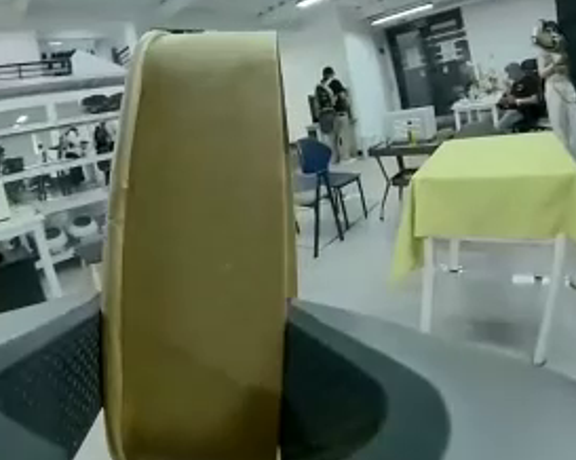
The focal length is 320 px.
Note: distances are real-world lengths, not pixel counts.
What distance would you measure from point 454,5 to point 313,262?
5.180m

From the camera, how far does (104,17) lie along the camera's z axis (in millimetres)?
2729

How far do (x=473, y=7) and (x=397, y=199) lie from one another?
4004 mm

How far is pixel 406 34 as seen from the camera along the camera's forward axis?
5.069 meters

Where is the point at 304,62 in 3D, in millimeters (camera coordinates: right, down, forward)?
(403, -2779, 4996)

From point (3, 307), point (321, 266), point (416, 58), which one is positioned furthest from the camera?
point (416, 58)

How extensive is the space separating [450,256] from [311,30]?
14.010 feet

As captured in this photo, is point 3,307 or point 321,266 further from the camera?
point 321,266

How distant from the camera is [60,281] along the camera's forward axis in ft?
7.937

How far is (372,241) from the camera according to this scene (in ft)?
8.858

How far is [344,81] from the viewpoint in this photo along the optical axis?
485.2cm

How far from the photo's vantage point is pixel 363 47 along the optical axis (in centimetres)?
489.3

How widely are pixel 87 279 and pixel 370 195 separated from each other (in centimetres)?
310.6

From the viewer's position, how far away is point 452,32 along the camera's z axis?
4.809 meters

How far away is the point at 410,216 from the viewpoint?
129.9cm

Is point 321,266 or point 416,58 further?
point 416,58

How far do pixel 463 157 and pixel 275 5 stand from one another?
14.615 feet

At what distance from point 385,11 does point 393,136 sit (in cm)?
343.8

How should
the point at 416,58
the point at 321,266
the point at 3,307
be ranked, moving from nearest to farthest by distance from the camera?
the point at 3,307
the point at 321,266
the point at 416,58

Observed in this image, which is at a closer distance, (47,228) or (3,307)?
(3,307)

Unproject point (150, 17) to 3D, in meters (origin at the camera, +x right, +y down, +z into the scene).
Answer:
(-1.663, -2.681, 3.188)

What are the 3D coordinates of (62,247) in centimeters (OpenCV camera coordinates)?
(-206.3, 28.1, 256.2)

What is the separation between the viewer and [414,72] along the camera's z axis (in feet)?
17.489
